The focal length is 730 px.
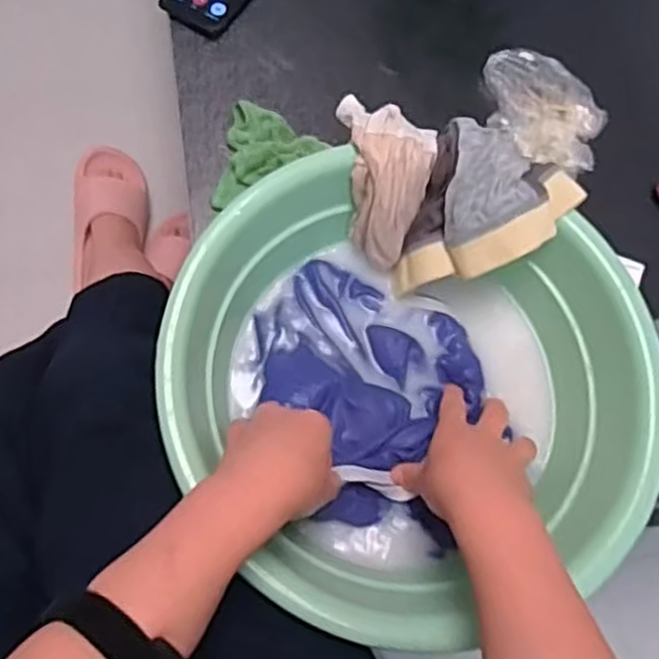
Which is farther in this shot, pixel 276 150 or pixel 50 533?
pixel 276 150

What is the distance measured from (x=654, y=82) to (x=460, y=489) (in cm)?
52.3

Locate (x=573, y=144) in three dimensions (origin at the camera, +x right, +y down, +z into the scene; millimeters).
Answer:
(236, -182, 714)

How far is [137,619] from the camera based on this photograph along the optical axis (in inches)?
14.25

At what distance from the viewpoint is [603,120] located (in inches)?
28.56

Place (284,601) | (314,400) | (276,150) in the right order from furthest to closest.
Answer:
(276,150)
(314,400)
(284,601)

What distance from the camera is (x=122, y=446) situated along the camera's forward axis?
0.552 meters

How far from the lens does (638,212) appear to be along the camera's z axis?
0.724m

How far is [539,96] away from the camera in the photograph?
0.725 metres

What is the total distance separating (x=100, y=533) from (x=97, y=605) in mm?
156

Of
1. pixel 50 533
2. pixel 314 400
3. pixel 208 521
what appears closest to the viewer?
pixel 208 521

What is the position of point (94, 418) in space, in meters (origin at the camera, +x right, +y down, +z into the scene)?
(-0.186, 0.068, 0.574)

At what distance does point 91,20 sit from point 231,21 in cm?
78.9

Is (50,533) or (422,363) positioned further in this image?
(422,363)

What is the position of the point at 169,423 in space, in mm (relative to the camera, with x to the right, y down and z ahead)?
(-109, 62, 495)

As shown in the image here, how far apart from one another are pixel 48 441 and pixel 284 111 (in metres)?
0.377

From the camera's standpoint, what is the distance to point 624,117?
73.7cm

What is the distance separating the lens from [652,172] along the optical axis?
0.724m

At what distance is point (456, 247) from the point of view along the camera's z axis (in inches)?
22.50

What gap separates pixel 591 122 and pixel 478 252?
26.2 centimetres

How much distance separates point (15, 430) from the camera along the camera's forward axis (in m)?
0.583

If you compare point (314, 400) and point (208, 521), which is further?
point (314, 400)

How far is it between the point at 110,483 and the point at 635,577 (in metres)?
1.221
